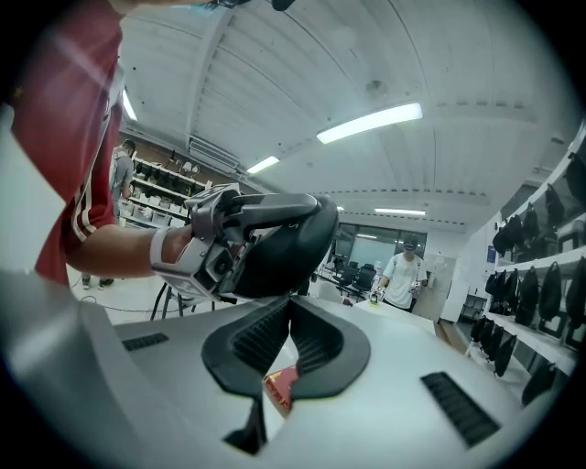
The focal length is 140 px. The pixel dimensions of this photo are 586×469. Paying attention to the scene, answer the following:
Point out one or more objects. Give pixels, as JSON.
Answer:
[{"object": "case", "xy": [284, 246]}]

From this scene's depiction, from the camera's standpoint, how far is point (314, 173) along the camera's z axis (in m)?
3.194

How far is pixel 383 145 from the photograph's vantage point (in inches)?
64.82

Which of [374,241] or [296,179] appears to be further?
[374,241]

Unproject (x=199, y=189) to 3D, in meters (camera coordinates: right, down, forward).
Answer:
(-2.355, -1.032, 3.043)

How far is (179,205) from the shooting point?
2.866 m

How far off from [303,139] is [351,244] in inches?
152.67

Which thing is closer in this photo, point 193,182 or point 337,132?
point 337,132

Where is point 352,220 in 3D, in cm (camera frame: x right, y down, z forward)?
(222.8, -35.0, 480.8)

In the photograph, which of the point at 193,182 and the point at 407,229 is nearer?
the point at 193,182

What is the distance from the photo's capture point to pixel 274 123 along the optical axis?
191.0 centimetres

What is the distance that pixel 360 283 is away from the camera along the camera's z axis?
3795 millimetres

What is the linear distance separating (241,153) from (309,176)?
72.21 inches

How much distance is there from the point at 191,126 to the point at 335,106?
2788mm

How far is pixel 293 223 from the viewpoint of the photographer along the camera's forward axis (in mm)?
137

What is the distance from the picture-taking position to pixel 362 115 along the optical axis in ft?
3.432

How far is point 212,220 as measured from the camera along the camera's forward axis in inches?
5.02

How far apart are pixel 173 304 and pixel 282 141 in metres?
3.180
